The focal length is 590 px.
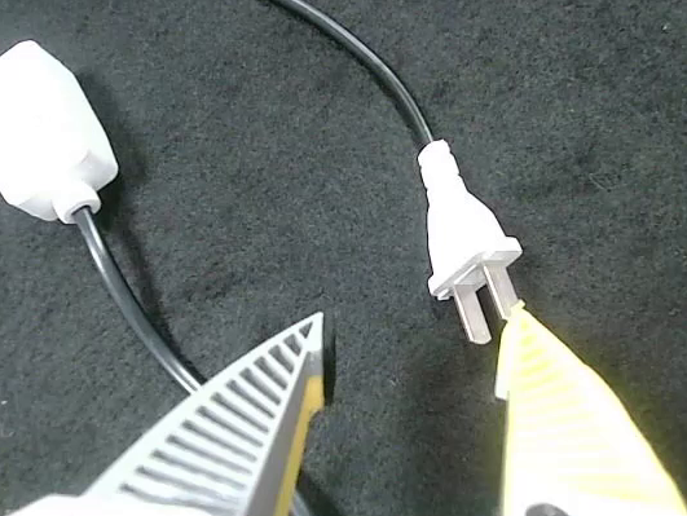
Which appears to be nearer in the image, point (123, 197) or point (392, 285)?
point (392, 285)

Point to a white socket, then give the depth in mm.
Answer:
(35, 129), 167 mm

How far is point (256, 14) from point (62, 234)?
91 millimetres

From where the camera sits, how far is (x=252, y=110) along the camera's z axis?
179 millimetres

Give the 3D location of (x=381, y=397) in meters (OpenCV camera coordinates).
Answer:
(0.010, 0.035, 0.151)

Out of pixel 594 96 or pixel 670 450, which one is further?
pixel 594 96

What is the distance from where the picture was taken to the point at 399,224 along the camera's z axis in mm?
161

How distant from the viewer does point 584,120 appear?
0.157 metres

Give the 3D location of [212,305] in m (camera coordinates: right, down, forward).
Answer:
(-0.037, 0.013, 0.167)

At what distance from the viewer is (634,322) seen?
0.143m

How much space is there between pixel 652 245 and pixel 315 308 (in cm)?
8.8

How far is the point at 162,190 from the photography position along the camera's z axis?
17.9cm

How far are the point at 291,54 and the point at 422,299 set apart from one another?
0.087 m

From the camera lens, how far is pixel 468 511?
140 millimetres

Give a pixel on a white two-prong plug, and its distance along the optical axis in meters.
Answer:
(461, 226), 0.141 meters

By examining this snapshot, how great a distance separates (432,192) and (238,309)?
0.062 metres

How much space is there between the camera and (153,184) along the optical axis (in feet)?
0.591

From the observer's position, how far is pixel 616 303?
14.4 cm

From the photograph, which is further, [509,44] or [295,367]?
[509,44]
